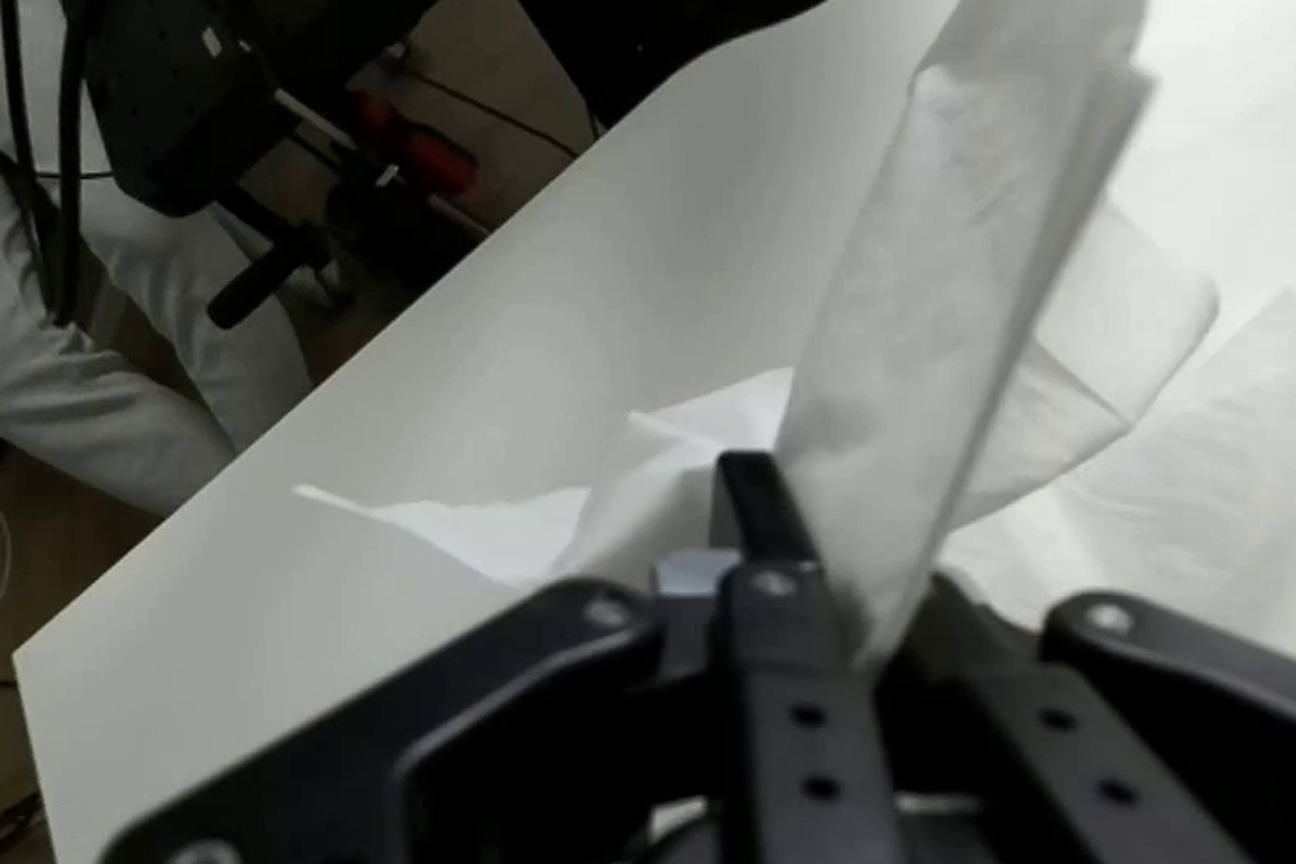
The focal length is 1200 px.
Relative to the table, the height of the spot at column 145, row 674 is 0.000 m.
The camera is 0.424 m above the table.
